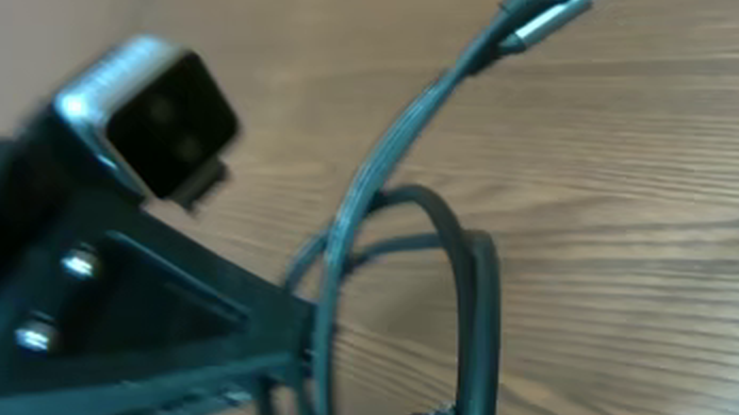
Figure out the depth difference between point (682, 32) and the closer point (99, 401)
~23.2 cm

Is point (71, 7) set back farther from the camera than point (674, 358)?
yes

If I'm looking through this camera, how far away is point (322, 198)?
~58.6 cm

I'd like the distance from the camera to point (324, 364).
~17.4 cm

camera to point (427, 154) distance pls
~52.0 cm

